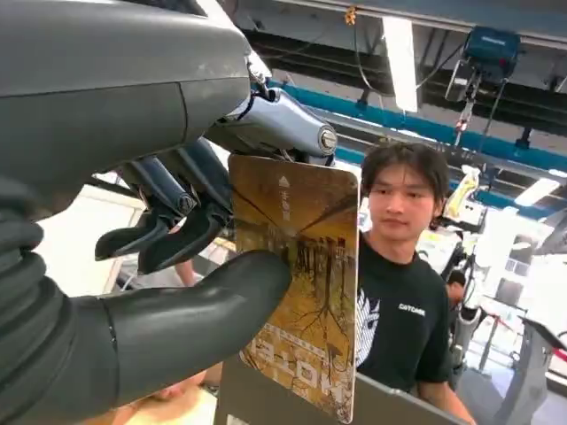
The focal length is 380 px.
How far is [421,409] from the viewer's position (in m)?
0.240

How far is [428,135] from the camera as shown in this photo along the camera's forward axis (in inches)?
153.24

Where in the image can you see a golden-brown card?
(302,284)

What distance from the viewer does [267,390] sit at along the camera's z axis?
0.292 metres

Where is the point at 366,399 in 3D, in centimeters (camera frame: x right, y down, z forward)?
(5.6, 12.7, 25.3)

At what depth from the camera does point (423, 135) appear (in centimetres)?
390.8

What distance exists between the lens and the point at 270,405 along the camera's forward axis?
11.61 inches

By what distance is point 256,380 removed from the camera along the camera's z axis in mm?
294

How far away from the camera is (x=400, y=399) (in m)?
0.243

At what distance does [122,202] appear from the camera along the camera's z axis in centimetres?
68.0
